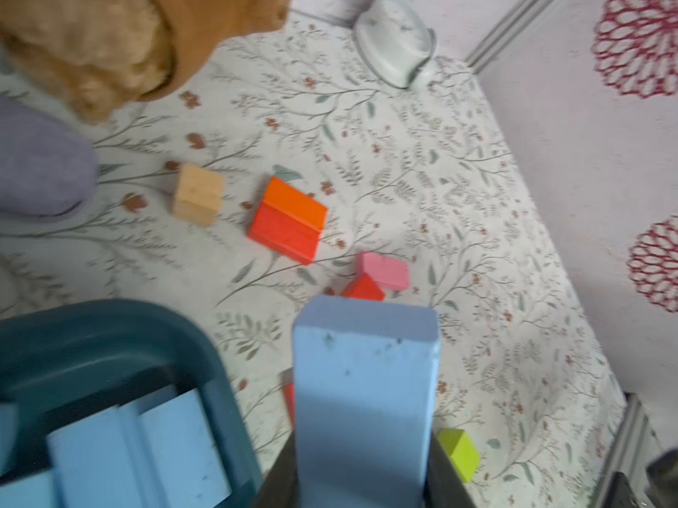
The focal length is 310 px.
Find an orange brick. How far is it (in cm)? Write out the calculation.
Pixel: (283, 197)
Endpoints: (267, 188), (325, 220)
Size in the image = sqrt((325 - 267)**2 + (220 - 188)**2) = 66 px
Physical size ~ 5.6 cm
Depth = focal length * physical size / size in the image = 310 * 5.6 / 66 = 26.3 cm
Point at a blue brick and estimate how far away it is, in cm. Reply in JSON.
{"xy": [367, 346], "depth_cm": 5.9}
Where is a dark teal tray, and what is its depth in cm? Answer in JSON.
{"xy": [72, 360], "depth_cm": 17.5}
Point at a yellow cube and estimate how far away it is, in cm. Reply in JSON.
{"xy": [456, 444], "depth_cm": 28.5}
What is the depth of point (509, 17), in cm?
62.3
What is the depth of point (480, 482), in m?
0.318
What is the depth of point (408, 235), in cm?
36.8
